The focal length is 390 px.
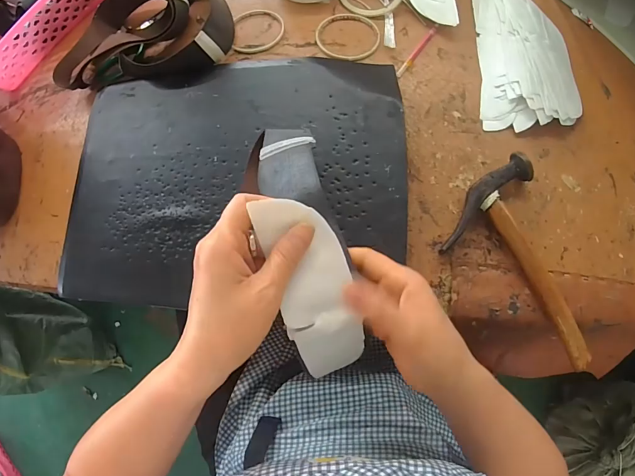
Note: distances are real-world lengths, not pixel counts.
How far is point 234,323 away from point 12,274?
44.4 centimetres

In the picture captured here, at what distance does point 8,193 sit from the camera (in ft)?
1.45

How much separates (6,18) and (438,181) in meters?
0.89

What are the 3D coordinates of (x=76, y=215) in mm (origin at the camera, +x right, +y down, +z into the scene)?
(-304, -36, 424)

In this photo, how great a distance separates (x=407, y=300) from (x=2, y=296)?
1.08 metres

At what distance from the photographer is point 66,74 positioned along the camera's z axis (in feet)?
1.52

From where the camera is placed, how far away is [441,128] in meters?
0.43

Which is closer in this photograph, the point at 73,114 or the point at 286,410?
the point at 286,410

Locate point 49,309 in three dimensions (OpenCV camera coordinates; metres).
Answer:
(-0.782, 0.200, 0.924)

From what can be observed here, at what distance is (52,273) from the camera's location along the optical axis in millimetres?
425

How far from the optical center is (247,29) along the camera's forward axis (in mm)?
486

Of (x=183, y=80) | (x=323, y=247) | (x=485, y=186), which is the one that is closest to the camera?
(x=323, y=247)

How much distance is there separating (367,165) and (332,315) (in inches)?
7.30

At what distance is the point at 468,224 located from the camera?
0.40 m

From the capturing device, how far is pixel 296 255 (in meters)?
0.26

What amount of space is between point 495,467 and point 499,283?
0.19 meters

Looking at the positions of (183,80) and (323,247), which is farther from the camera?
(183,80)

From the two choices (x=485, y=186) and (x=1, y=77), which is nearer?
(x=485, y=186)

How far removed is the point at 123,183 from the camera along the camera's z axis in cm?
42.5

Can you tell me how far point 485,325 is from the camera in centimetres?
38.0

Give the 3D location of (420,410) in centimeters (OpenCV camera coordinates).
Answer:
(11.8, 18.0, 37.6)

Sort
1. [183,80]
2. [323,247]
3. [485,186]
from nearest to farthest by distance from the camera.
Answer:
[323,247]
[485,186]
[183,80]

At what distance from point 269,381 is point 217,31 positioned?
45.8 centimetres
